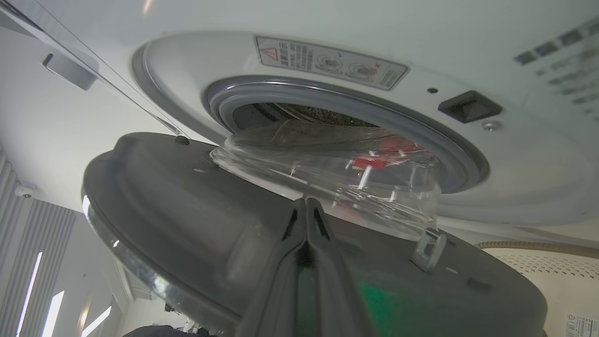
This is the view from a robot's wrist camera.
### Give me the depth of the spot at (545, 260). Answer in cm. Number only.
32.7

